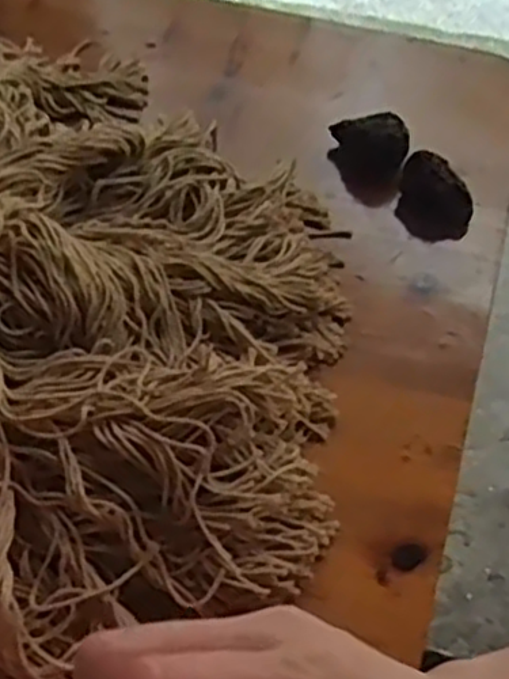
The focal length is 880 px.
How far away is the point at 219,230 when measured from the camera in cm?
43.6

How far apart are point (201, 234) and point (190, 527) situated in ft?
0.48

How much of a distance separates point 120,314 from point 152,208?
3.13 inches

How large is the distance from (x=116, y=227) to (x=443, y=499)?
0.652ft

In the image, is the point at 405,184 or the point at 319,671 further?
the point at 405,184

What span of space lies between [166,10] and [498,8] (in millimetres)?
1354

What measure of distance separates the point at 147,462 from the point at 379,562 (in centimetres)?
10.9

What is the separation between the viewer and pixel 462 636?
3.379 ft

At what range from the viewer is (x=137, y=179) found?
1.492ft

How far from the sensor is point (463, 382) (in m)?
0.42

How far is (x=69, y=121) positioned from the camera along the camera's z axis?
0.51 meters

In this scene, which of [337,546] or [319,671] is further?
[337,546]

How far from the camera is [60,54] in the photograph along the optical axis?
0.55 m

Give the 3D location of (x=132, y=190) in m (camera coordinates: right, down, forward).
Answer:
(-0.061, -0.075, 0.457)

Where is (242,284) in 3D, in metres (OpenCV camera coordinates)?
(-0.005, -0.025, 0.404)

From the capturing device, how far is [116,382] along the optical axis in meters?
0.37

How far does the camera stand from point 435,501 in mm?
384

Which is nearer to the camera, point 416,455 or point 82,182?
point 416,455

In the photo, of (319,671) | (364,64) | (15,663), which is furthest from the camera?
(364,64)

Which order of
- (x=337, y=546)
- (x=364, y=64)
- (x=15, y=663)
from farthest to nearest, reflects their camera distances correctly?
(x=364, y=64), (x=337, y=546), (x=15, y=663)

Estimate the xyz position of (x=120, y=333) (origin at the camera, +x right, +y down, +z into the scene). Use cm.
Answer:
(-5.8, -0.2, 38.6)

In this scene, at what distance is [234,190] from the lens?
46.1 centimetres

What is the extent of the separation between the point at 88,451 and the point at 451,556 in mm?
826
